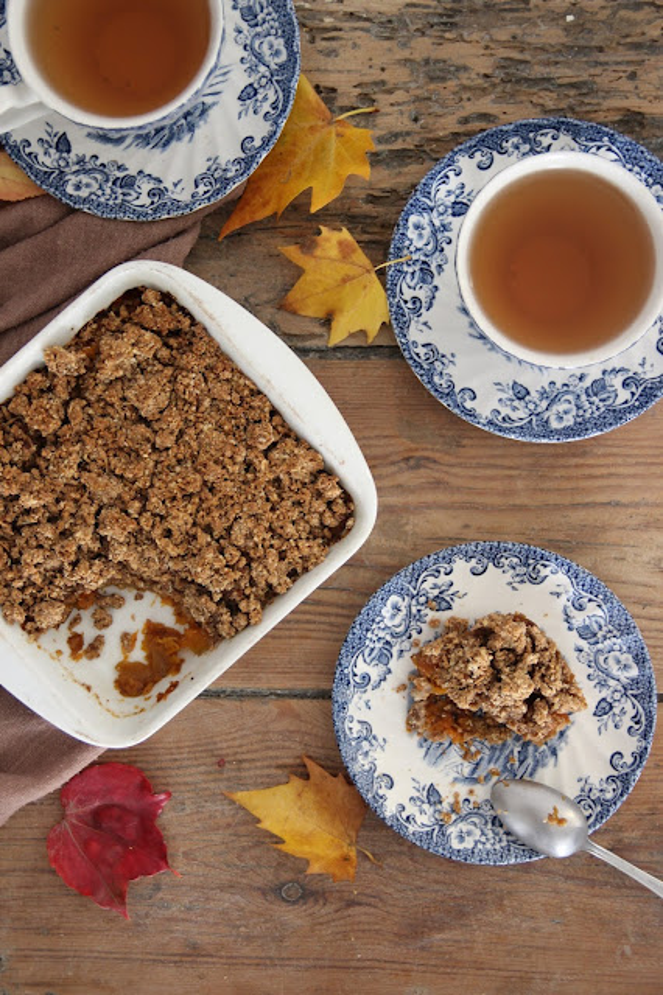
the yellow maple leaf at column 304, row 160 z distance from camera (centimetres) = 60.0
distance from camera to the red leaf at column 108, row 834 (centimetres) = 61.8
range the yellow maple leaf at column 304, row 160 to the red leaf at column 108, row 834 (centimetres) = 31.8
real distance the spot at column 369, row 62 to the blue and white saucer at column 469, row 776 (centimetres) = 32.6
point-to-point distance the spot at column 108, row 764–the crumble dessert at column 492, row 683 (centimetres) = 18.2
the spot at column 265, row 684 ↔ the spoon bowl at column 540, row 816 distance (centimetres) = 13.8
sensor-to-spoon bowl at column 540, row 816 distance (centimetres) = 59.1
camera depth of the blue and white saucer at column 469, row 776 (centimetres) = 60.5
